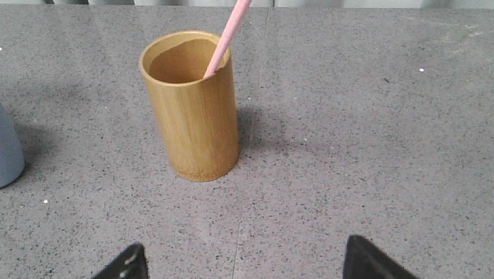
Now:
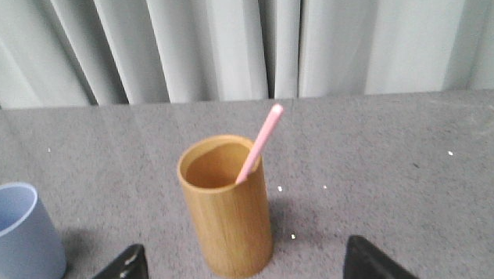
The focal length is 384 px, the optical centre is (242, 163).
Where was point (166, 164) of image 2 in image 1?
[130, 69]
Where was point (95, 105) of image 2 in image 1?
[51, 4]
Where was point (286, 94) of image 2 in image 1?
[261, 2]
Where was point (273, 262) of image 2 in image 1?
[238, 167]
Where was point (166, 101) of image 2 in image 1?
[130, 3]
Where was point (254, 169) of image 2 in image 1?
[222, 65]
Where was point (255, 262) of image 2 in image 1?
[221, 165]
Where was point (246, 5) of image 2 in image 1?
out of view
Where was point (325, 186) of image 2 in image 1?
[295, 98]
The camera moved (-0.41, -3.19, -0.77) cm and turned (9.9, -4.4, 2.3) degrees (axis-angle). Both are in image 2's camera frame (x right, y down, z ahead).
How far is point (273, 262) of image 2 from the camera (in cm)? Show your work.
Match in image 1: (238, 167)
Lens distortion: small
Without the rotation = (238, 167) rotated by (-9.9, 4.4, -2.3) degrees = (269, 234)
Disparity in y = 234 - 262 = -28 px
Pixels from centre = 234 - 163 = 71 px
Depth = (focal length * move down - pixels from centre * move ahead) / disparity = (384 * (-3.19) - 71 * (-0.77)) / (-28) = (-1224.96 - (-54.67)) / (-28) = -1170.29 / (-28) = 41.8 cm
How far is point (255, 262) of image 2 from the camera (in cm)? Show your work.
Match in image 1: (221, 165)
Lens distortion: small
Without the rotation = (221, 165) rotated by (-9.9, 4.4, -2.3) degrees = (252, 232)
Disparity in y = 232 - 262 = -30 px
Pixels from centre = 232 - 163 = 69 px
Depth = (focal length * move down - pixels from centre * move ahead) / disparity = (384 * (-3.19) - 69 * (-0.77)) / (-30) = (-1224.96 - (-53.13)) / (-30) = -1171.83 / (-30) = 39.1 cm
